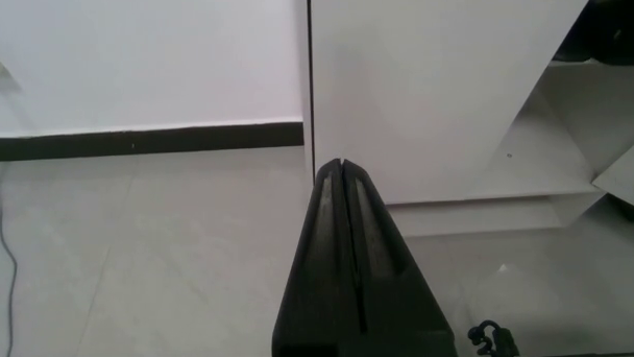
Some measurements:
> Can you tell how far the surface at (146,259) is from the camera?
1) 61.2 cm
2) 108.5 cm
1
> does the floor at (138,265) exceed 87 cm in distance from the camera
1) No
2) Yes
1
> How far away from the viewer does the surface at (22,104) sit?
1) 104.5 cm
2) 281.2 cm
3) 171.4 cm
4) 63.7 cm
4
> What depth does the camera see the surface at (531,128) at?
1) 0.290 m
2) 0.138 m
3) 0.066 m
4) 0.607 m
4
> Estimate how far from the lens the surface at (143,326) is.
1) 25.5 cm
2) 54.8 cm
2
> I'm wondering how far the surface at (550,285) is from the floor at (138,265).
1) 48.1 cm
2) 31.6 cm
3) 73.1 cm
3
